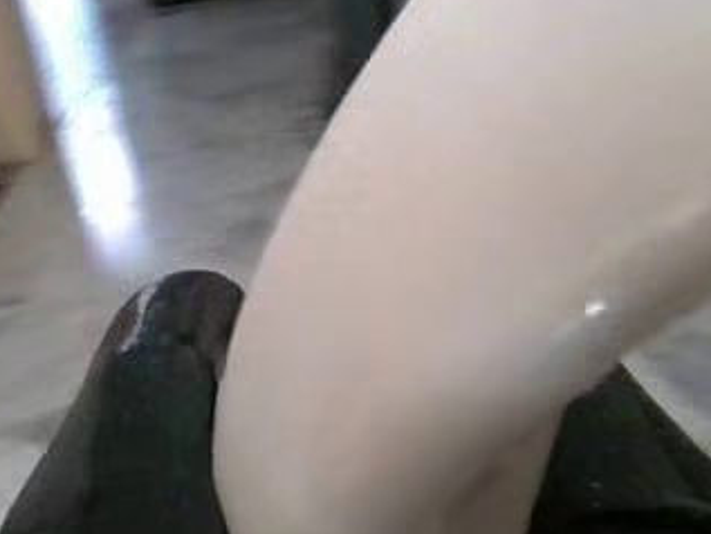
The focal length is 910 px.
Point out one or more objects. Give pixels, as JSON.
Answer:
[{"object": "dustpan handle", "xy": [561, 187]}]

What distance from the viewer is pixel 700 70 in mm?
56

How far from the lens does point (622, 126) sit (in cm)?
5.8

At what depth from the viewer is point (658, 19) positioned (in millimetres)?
58

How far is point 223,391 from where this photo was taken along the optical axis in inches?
2.44

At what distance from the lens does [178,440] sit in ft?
0.202

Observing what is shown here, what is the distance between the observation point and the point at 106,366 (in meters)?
0.068

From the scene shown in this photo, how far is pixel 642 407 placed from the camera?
77 mm

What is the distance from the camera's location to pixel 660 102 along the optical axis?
0.057 m
